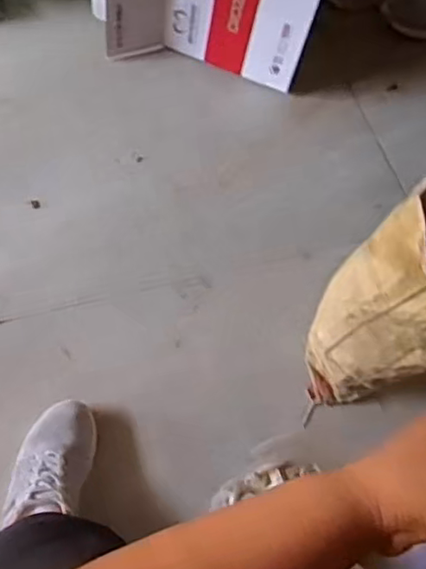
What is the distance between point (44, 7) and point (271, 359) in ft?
2.802

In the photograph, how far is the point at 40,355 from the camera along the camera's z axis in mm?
855

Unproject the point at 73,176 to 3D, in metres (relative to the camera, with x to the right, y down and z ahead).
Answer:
(-0.248, -0.190, 1.011)

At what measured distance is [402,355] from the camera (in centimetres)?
81.0

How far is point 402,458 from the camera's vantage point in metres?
0.328

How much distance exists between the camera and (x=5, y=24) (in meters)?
1.160

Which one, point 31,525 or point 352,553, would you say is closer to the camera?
point 352,553

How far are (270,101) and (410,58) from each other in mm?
304

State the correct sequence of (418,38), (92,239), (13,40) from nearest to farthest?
(92,239) < (13,40) < (418,38)

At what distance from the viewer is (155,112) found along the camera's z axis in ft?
3.675

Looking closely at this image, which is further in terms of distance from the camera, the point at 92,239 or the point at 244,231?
the point at 244,231

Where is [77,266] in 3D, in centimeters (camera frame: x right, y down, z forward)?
(-20.1, -2.6, 84.2)

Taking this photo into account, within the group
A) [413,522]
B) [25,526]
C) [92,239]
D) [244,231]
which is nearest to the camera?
[413,522]

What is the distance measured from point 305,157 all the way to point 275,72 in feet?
0.607

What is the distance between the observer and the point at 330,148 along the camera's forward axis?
109.6 centimetres

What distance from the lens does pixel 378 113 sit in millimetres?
1231

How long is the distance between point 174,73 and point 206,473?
0.766 m

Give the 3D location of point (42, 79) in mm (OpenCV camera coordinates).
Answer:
(-333, -398, 1106)

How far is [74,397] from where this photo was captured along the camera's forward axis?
0.848 m

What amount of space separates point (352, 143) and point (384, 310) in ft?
1.565

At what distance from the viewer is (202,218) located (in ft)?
3.384

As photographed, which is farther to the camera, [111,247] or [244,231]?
[244,231]

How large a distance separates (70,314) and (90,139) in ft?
1.210
